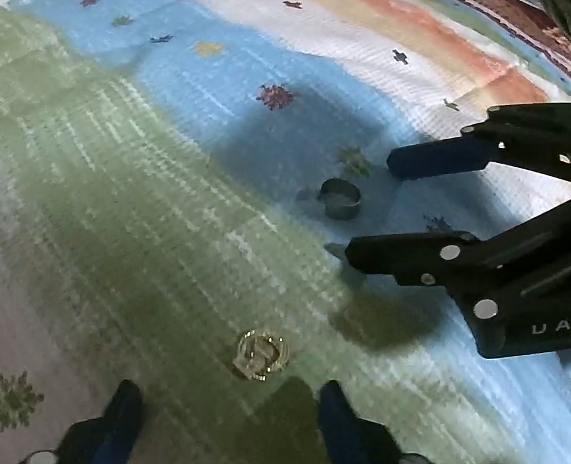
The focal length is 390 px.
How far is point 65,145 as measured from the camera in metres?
0.165

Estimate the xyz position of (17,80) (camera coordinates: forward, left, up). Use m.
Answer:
(0.194, 0.168, 0.109)

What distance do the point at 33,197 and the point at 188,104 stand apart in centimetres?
9.5

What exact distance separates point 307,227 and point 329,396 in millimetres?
76

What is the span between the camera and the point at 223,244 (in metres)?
0.149

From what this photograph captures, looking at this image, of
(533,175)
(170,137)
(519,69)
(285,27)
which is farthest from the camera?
(519,69)

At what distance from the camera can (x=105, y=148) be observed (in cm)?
16.8

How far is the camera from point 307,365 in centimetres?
12.6

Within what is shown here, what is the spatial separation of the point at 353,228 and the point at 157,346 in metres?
0.097

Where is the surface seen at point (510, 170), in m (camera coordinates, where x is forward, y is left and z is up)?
(0.233, -0.157, 0.048)

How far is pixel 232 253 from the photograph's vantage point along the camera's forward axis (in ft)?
0.485

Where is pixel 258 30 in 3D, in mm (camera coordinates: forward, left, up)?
(267, 15, 157)

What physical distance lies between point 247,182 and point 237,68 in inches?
3.88

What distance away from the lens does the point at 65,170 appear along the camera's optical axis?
6.15 inches

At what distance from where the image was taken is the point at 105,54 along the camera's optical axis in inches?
8.70

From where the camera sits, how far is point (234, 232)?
0.505ft

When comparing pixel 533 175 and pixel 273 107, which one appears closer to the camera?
pixel 273 107

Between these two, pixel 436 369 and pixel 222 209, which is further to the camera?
pixel 222 209

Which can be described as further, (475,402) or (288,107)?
(288,107)

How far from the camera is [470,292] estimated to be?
0.107 meters

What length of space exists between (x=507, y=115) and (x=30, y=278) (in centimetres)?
23.2

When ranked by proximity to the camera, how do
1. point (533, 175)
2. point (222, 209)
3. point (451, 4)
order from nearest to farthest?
point (222, 209) < point (533, 175) < point (451, 4)

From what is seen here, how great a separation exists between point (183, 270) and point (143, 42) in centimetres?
18.9
